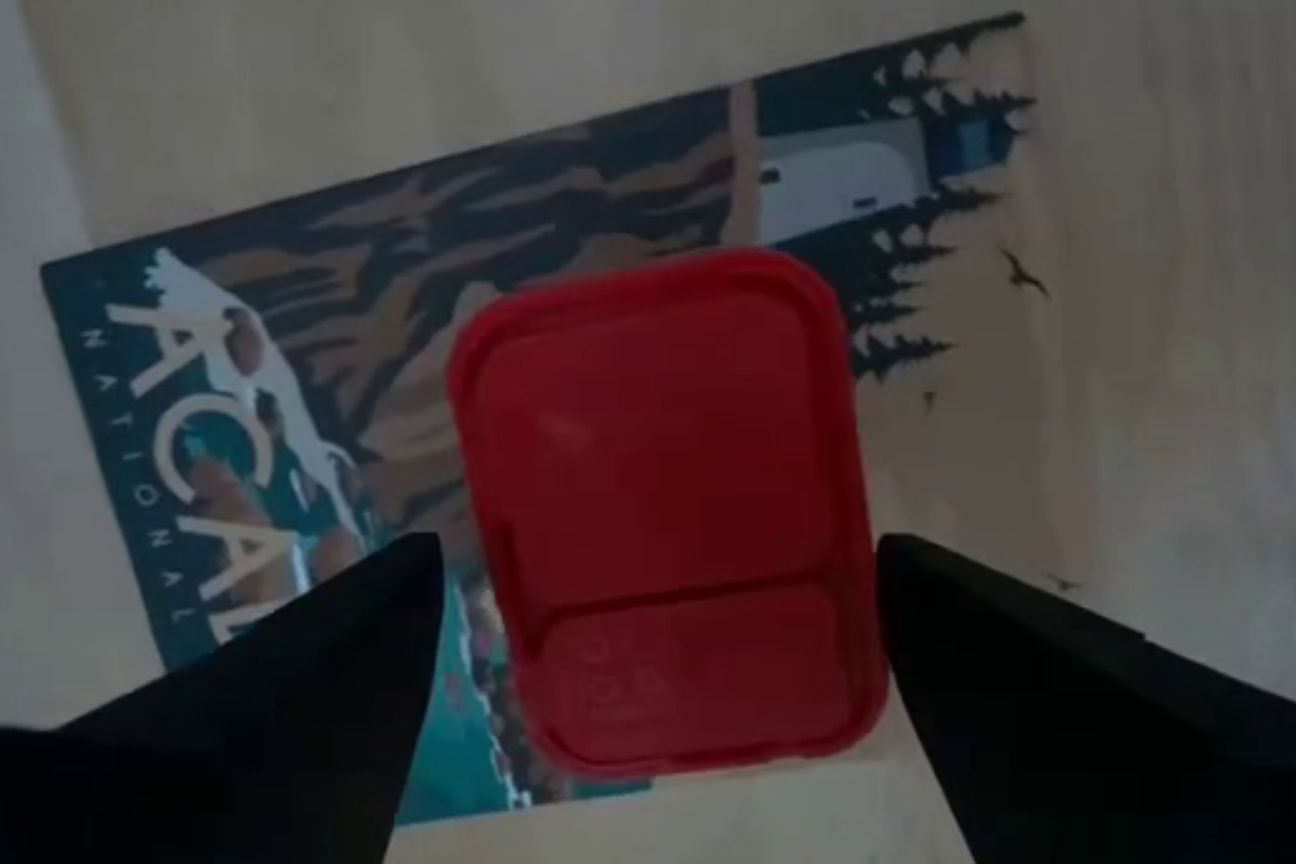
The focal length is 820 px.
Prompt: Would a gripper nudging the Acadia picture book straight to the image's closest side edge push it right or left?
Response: left

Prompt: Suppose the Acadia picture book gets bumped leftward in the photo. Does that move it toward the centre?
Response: no

